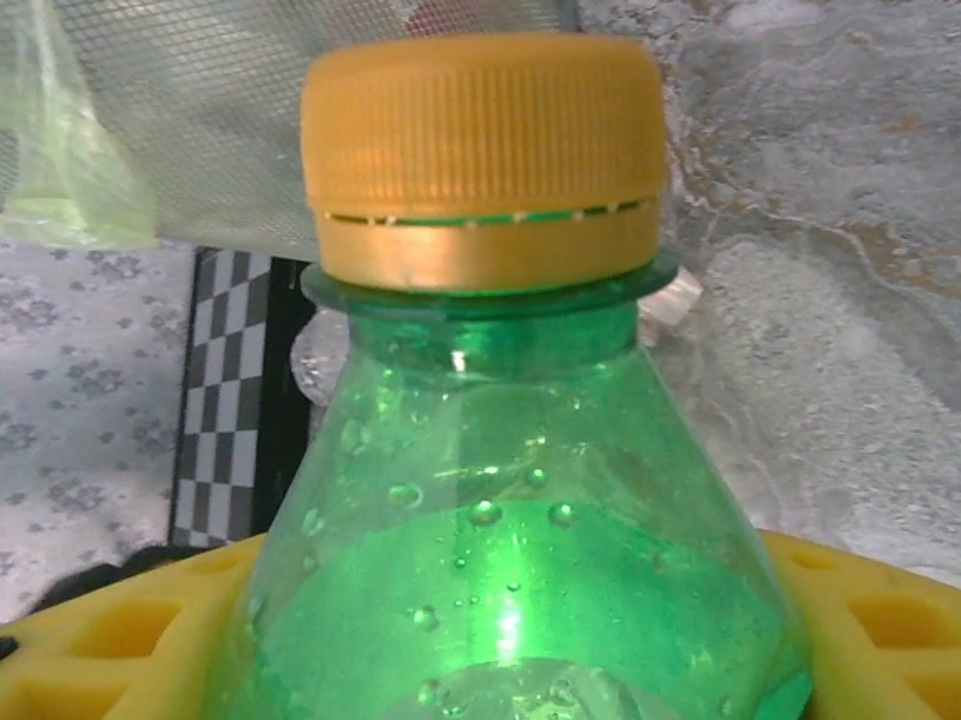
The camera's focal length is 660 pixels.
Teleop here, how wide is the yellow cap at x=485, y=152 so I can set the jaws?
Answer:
Somewhere near 0.9 inches.
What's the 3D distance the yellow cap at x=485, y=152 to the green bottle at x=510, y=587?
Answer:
It comes to 1.5 inches.
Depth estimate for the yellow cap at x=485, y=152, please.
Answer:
Depth: 2.3 inches.
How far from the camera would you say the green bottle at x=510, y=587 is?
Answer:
It's about 2.3 inches away.
